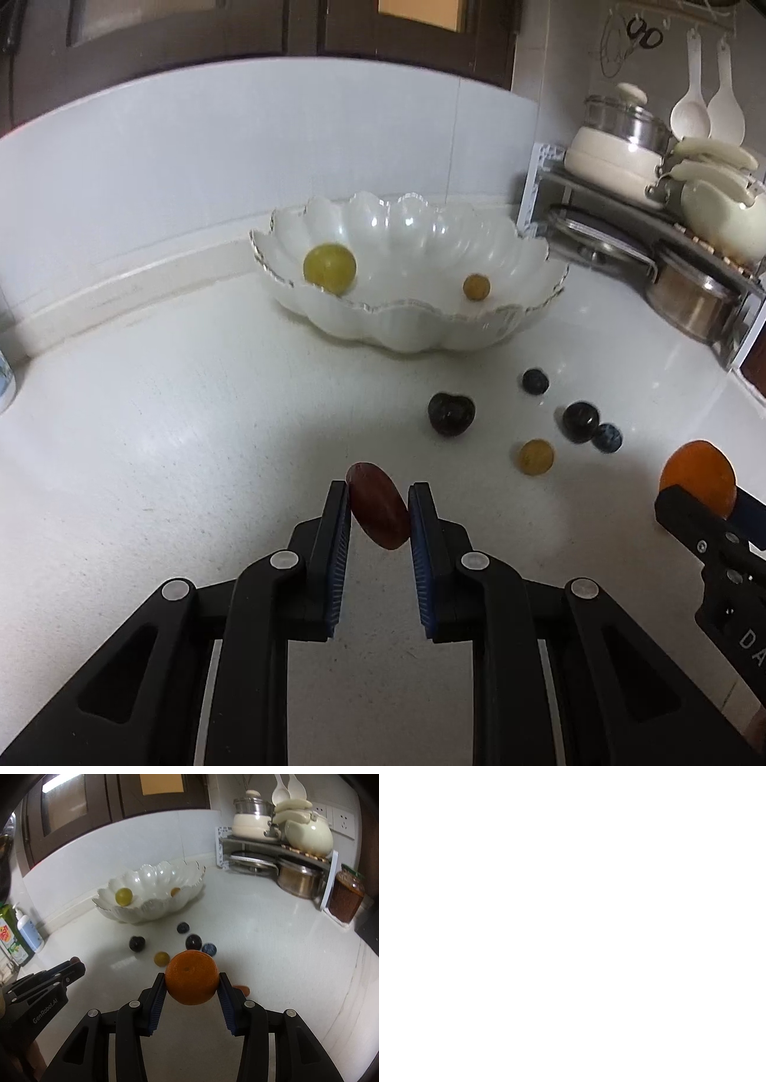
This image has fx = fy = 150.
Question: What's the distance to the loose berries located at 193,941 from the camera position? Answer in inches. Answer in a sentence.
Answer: The loose berries located at 193,941 sit about 8.5 inches away.

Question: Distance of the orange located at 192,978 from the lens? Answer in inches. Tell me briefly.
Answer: 4.0 inches, roughly.

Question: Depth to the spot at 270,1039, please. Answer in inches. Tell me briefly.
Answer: Roughly 4.6 inches.

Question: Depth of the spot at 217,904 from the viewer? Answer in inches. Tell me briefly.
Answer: Looks like 12.9 inches.

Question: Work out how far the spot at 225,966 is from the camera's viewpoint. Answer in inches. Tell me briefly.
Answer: Around 8.0 inches.

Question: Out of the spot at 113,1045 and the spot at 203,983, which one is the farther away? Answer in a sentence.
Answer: My answer is the spot at 113,1045.

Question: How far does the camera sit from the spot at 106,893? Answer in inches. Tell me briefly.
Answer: Looks like 13.5 inches.

